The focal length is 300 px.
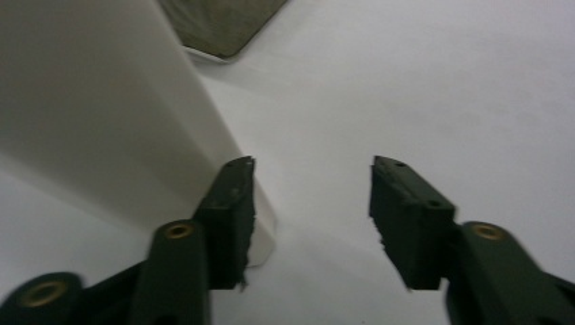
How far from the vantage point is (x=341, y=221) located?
0.159 metres

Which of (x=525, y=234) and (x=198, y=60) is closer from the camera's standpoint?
(x=525, y=234)

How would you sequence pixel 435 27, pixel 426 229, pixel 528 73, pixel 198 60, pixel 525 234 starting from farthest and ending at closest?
pixel 198 60 > pixel 435 27 > pixel 528 73 > pixel 525 234 > pixel 426 229

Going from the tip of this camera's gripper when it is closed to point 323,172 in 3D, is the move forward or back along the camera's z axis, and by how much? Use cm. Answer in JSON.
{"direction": "forward", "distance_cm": 6.2}

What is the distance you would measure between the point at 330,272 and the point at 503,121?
0.446 feet

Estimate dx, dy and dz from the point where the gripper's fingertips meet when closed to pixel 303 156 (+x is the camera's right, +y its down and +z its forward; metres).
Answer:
(0.001, -0.010, 0.070)

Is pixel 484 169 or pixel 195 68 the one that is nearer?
pixel 484 169

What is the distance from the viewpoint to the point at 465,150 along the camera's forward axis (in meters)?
0.168

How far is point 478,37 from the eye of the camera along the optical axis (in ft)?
0.683

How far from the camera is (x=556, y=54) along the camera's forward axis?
0.190 metres

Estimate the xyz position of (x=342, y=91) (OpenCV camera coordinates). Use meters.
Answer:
(0.038, -0.049, 0.203)

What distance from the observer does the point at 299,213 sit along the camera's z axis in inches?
6.50

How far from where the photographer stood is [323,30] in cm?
23.7

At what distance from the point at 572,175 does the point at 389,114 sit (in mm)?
98

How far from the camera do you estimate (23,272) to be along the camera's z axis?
0.173 m

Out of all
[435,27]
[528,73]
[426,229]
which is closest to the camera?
[426,229]

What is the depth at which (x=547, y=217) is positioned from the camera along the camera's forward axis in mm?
144

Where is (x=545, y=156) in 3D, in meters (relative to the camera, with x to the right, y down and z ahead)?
(0.141, -0.003, 0.159)

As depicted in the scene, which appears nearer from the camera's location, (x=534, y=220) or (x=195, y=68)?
(x=534, y=220)

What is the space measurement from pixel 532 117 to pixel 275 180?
15.5cm

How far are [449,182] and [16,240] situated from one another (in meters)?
0.263

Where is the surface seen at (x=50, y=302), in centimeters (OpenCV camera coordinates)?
(-4.1, 2.4, 5.1)

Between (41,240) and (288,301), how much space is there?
0.159 meters

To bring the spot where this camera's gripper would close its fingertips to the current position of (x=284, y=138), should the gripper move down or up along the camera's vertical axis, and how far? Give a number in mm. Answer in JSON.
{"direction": "up", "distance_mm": 22}

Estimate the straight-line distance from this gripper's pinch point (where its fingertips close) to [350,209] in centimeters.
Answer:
5.9

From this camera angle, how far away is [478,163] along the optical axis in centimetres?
16.3

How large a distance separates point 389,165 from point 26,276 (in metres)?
0.211
